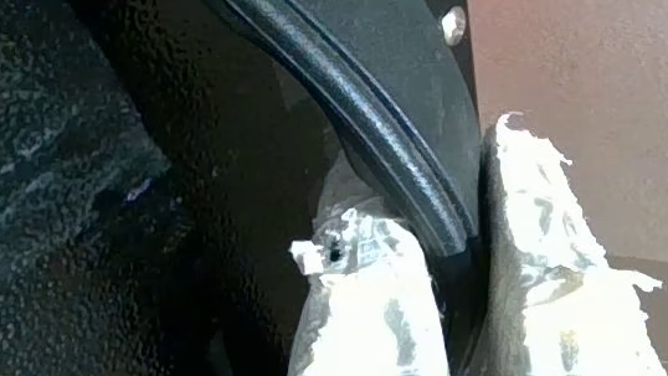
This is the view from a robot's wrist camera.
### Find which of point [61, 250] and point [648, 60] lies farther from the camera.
point [648, 60]

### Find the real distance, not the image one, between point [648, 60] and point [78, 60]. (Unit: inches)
12.5

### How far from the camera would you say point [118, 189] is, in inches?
4.8

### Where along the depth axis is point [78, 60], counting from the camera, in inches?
4.5

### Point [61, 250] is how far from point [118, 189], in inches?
0.5

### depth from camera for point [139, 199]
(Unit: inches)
5.0

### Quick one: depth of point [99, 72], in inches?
4.6

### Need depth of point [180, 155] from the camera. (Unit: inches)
5.1

